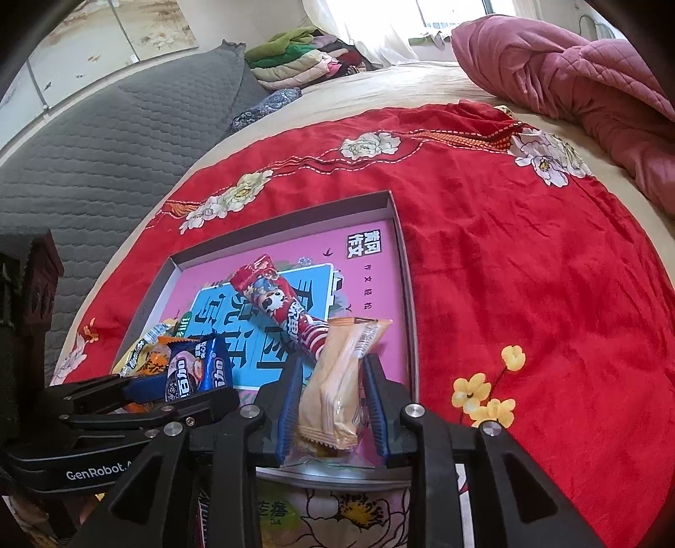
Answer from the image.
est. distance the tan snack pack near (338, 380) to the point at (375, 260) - 13.1 centimeters
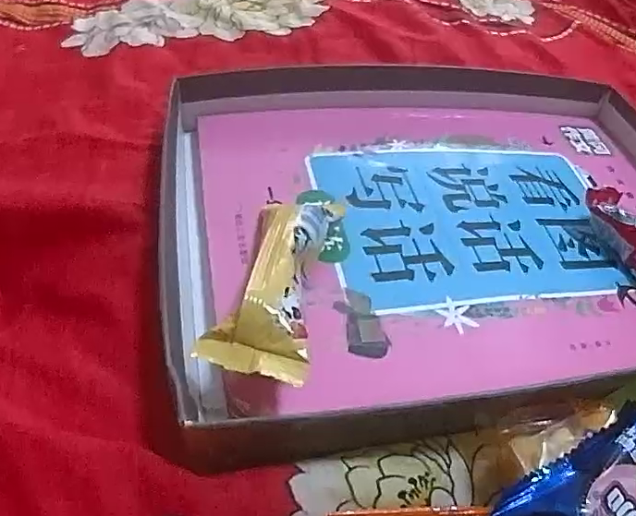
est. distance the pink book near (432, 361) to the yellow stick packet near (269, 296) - 7.6 centimeters
